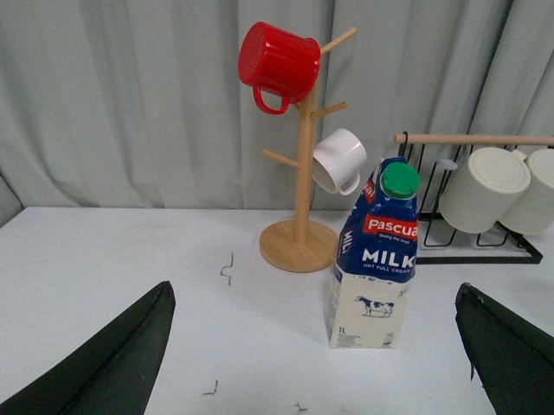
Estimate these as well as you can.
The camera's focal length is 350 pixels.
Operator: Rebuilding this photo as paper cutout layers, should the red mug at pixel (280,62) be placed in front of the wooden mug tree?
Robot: Yes
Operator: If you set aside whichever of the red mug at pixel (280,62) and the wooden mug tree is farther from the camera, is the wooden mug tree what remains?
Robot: No
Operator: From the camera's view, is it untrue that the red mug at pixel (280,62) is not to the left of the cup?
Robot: Yes
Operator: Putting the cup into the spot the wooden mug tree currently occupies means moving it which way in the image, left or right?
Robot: Left
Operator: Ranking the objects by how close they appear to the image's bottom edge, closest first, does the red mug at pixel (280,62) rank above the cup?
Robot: No
